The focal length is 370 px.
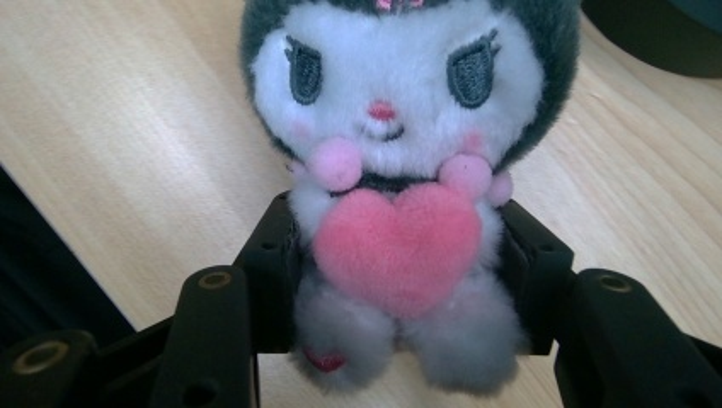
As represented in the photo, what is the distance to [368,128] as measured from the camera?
72 mm

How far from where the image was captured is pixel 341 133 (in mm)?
74

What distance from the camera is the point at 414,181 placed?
0.07 meters

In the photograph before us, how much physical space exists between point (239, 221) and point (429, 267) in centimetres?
10.5

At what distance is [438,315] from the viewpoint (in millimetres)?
74

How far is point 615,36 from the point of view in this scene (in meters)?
0.15

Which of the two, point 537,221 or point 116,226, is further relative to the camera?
point 116,226

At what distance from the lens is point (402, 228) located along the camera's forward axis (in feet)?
0.23

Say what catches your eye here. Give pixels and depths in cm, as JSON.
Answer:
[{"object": "small plush keychain doll", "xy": [392, 160], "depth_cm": 7.4}]

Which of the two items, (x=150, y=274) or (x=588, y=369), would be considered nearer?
(x=588, y=369)

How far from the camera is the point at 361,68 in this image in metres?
0.07

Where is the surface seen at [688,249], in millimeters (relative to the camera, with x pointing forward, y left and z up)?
(159, -143, -19)

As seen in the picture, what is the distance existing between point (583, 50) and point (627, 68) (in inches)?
0.82

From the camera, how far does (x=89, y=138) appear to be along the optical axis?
151 mm

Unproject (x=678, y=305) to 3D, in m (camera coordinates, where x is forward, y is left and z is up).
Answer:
(0.159, -0.139, -0.044)

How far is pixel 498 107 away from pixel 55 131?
0.562ft

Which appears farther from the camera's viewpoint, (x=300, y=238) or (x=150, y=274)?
(x=150, y=274)

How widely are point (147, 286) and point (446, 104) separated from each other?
144mm
